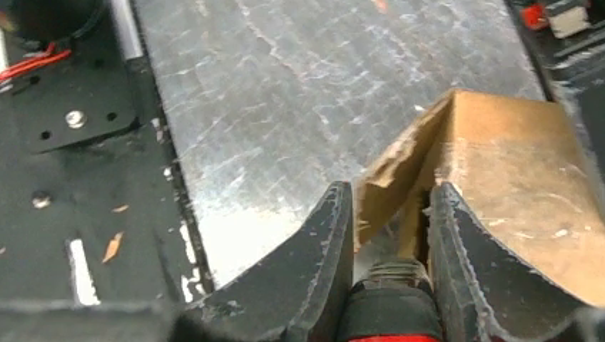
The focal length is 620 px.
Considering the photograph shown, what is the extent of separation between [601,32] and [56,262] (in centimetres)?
33.7

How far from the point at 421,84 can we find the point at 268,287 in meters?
0.35

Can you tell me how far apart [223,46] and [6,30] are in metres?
0.13

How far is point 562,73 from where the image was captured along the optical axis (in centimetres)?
15.7

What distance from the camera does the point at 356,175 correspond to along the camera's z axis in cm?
40.4

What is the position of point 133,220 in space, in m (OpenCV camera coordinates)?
(-0.100, 0.029, 0.400)

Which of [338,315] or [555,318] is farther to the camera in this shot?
[338,315]

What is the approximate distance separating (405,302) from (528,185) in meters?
0.13

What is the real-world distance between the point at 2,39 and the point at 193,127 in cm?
13.9

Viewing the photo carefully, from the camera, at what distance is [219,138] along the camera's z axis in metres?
0.42

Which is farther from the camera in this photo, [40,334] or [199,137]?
[199,137]

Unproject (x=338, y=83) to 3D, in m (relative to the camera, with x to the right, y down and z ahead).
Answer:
(0.026, -0.061, 0.425)

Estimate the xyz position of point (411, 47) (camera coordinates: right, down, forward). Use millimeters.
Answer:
(79, -88, 431)

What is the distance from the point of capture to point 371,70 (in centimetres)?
42.7

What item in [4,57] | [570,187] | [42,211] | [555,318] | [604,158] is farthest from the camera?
[4,57]

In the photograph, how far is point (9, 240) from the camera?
39.7cm

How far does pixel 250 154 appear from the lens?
412 millimetres

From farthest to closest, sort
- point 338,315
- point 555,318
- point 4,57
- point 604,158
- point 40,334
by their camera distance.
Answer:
point 4,57 > point 604,158 > point 338,315 > point 555,318 > point 40,334

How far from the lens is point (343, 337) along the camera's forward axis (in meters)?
0.10

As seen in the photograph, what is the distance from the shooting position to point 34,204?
0.40m

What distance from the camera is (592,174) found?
7.48 inches

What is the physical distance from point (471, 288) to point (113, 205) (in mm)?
347

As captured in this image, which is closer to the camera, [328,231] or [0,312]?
[0,312]
